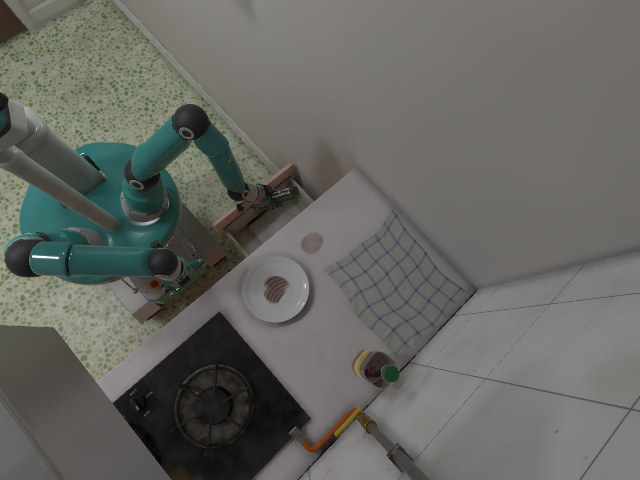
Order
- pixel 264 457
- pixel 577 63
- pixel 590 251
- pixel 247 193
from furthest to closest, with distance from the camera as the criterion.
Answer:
1. pixel 247 193
2. pixel 264 457
3. pixel 590 251
4. pixel 577 63

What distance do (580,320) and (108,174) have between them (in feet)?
4.87

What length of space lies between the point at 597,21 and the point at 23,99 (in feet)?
8.54

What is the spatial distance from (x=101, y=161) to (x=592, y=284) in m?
1.54

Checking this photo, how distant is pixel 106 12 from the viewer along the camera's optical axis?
224.8cm

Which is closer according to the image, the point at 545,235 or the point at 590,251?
the point at 590,251

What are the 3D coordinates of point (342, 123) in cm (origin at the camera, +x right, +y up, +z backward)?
(7.0, 36.1, -114.8)

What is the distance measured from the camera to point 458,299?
3.843ft

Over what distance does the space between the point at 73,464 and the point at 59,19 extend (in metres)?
2.82

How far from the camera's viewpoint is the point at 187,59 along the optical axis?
194.2 centimetres

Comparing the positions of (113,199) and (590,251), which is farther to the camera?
(113,199)

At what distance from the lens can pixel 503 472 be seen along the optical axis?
0.46m

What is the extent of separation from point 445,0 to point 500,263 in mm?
662

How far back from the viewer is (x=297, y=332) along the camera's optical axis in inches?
43.36

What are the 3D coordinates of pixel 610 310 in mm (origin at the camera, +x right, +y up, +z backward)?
(445, -108, -568)

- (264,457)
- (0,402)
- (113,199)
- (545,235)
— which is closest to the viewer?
(0,402)

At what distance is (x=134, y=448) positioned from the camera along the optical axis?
31.2 centimetres

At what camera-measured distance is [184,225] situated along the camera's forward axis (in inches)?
71.08

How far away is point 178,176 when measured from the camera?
79.82 inches

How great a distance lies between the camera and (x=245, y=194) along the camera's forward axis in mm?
1216

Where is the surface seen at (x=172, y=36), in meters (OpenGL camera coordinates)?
(-0.747, 1.031, -1.877)

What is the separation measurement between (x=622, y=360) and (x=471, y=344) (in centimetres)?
41.3

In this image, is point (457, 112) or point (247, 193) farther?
point (247, 193)
